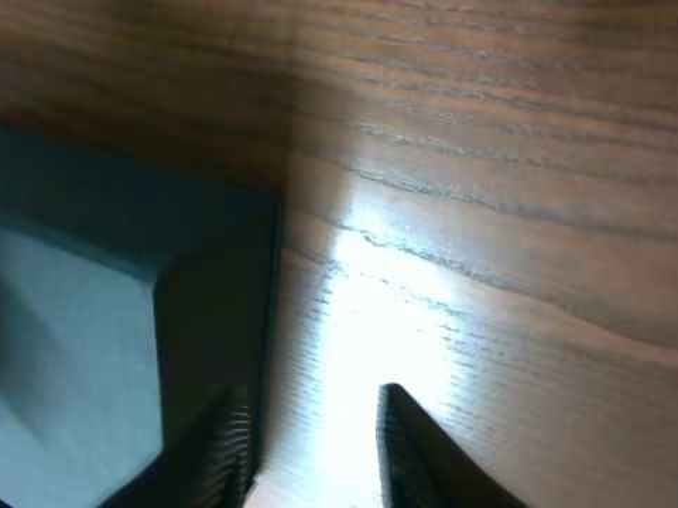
depth from camera for the spot at pixel x=585, y=41
(in inches) Round it. 6
What's the camera's distance to the spot at pixel x=489, y=112? (in inches) Round it. 6
Which of the spot at pixel x=37, y=69 and the spot at pixel x=548, y=78 is at the greater distance from the camera? spot at pixel x=37, y=69
In this picture, how far from the camera is the spot at pixel x=504, y=361? (in inches) Round it. 7
Is the spot at pixel x=23, y=202 in excess of 3 in from the lens? Write 1 for yes and 0 for no. 1
How far off is the spot at pixel x=504, y=361 from the spot at pixel x=37, y=69? (in inches) Round it. 10
Distance of the spot at pixel x=406, y=44 from camera < 3 in? Write 1 for yes and 0 for no. 0
Straight-line distance, the spot at pixel x=406, y=44 to the spot at pixel x=548, y=78? (in inches) Round it. 2
